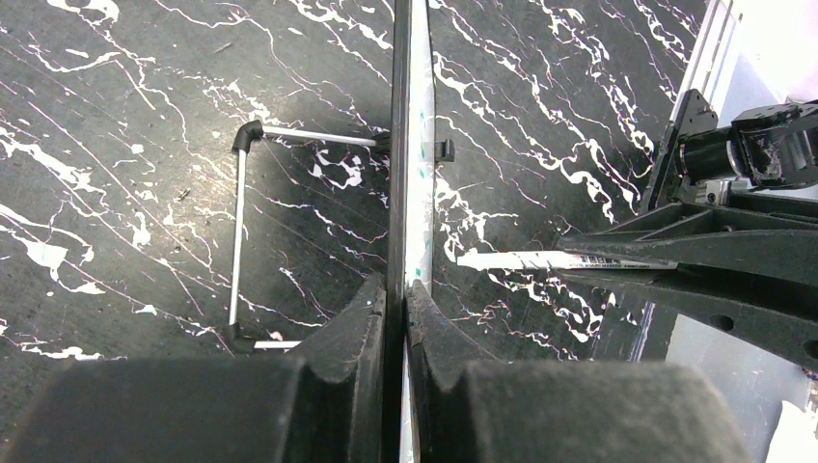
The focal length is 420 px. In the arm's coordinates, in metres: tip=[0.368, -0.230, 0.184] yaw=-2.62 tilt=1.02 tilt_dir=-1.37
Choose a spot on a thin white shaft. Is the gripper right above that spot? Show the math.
Thin white shaft: pixel (271, 130)
Spot straight below the gripper: (287, 273)
Error right in the picture ≈ -0.014 m
Error up in the picture ≈ 0.102 m
Picture right, in the arm's axes = (cos(yaw), sin(yaw)) = (cos(-2.62), sin(-2.62)) = (-0.867, -0.498)
Picture up, in the arm's axes = (-sin(yaw), cos(yaw)) = (0.498, -0.867)
Move = error right · picture right + error up · picture up = -0.014 · (-0.867, -0.498) + 0.102 · (0.498, -0.867) = (0.063, -0.081) m
Goal = tip + move = (0.368, -0.230) + (0.063, -0.081) = (0.431, -0.311) m
Length of the move = √(0.063² + (-0.081)²) = 0.103 m
Lined up (within 0.02 m)? 0.103 ≥ 0.02, so no
